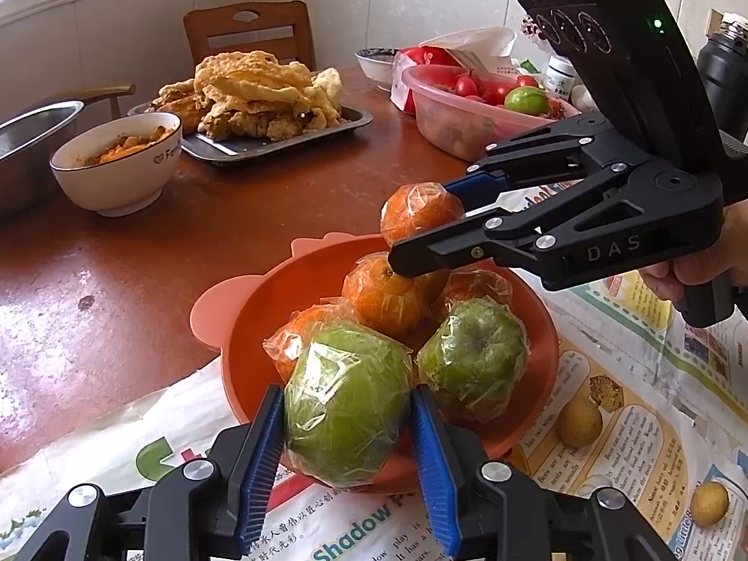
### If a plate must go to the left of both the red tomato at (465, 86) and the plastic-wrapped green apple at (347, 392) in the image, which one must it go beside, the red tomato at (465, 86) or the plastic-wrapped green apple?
The plastic-wrapped green apple.

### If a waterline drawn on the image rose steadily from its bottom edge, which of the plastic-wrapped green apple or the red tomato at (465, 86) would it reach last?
The red tomato.

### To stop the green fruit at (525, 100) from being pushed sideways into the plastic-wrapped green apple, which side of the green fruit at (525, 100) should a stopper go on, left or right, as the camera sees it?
Left.

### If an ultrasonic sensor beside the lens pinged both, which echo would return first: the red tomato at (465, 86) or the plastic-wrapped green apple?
The plastic-wrapped green apple.

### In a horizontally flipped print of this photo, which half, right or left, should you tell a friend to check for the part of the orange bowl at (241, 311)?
Right.

